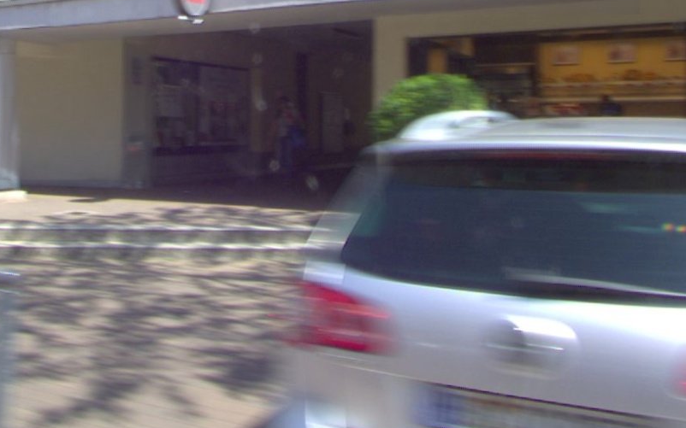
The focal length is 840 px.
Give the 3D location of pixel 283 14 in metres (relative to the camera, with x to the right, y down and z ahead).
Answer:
(-0.85, -2.75, 11.92)

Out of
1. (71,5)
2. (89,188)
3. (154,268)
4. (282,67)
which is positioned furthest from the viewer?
(282,67)

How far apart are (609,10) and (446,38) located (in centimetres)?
213

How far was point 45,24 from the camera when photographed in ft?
41.4

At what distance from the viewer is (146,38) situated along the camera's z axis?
47.6 ft

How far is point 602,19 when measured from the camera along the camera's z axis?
38.5 feet

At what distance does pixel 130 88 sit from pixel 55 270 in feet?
23.0

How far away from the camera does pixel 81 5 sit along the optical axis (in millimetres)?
12319

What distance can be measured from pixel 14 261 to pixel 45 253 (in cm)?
35

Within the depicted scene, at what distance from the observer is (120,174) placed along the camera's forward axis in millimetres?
14802

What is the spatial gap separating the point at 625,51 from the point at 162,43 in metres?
8.38

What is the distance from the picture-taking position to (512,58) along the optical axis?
1633 centimetres

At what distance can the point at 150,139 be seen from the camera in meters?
14.9

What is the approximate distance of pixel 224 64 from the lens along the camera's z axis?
1726 centimetres

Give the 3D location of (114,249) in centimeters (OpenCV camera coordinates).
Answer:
(-244, 38, 880)

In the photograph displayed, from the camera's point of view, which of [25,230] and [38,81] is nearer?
[25,230]

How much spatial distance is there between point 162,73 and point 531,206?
14859mm

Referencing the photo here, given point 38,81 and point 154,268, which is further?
point 38,81

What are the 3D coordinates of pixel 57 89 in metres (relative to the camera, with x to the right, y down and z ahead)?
(-5.41, -2.26, 15.27)

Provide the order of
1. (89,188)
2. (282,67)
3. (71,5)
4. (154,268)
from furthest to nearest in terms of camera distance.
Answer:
(282,67) → (89,188) → (71,5) → (154,268)

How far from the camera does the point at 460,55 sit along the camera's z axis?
51.6ft

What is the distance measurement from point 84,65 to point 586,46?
31.0 feet

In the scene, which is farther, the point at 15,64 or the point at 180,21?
the point at 15,64
